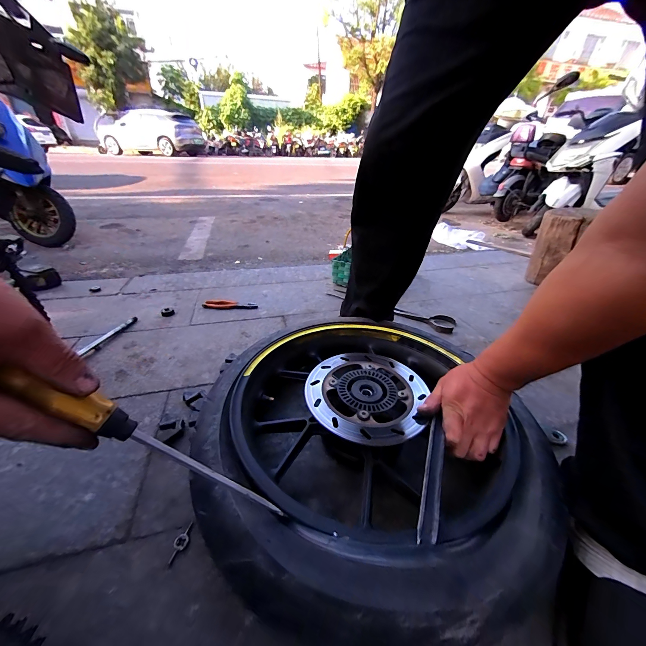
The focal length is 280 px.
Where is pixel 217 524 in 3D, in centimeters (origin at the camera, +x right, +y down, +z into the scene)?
(-11.8, 22.5, 30.8)

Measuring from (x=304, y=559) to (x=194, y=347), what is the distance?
2.149 ft

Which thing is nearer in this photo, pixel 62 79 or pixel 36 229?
pixel 62 79

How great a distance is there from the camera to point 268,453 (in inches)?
20.06

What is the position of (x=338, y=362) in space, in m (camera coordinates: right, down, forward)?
(0.032, 0.079, 0.550)

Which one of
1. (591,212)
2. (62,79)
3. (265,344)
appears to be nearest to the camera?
(265,344)

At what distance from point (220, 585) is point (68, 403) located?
0.314 meters

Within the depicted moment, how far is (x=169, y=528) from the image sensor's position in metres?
0.406

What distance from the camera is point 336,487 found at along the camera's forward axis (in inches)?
18.16

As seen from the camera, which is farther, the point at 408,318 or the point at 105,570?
the point at 408,318

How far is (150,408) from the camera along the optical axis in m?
0.593

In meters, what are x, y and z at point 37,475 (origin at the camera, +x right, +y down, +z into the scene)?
(-0.487, 0.260, 0.469)

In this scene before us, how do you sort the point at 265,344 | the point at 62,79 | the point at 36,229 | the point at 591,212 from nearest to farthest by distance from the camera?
the point at 265,344, the point at 62,79, the point at 591,212, the point at 36,229

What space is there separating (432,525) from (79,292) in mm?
1438

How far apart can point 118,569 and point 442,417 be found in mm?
494

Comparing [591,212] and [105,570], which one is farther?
[591,212]

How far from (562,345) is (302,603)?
0.363 meters

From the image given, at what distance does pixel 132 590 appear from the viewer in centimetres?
34.7

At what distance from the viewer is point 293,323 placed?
911mm

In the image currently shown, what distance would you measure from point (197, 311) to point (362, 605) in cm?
93.4

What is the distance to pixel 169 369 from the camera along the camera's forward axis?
2.337 ft

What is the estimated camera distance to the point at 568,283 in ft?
0.846

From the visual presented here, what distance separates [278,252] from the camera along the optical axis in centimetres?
202.1
